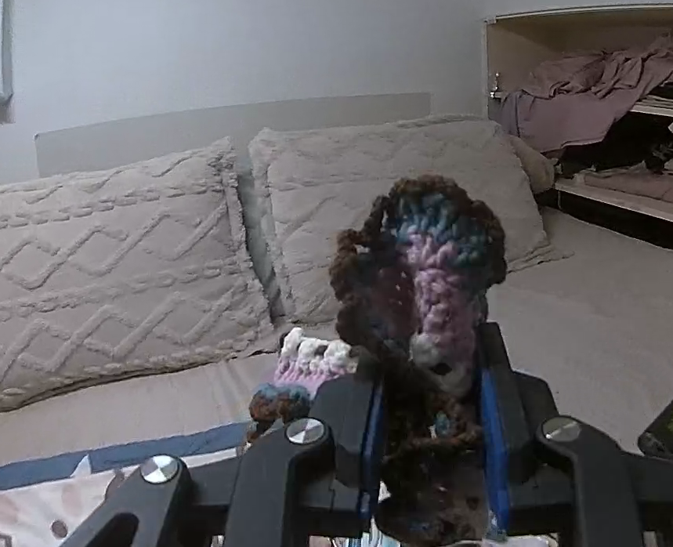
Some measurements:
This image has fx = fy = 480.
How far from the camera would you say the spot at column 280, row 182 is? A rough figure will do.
0.90 metres.
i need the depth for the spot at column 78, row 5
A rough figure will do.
0.95 metres.
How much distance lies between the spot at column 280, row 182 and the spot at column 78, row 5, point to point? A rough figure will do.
0.74 metres.
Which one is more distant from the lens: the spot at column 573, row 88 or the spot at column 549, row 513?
The spot at column 573, row 88.
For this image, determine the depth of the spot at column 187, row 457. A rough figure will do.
0.56 metres.
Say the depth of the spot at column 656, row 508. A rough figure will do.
0.06 metres.
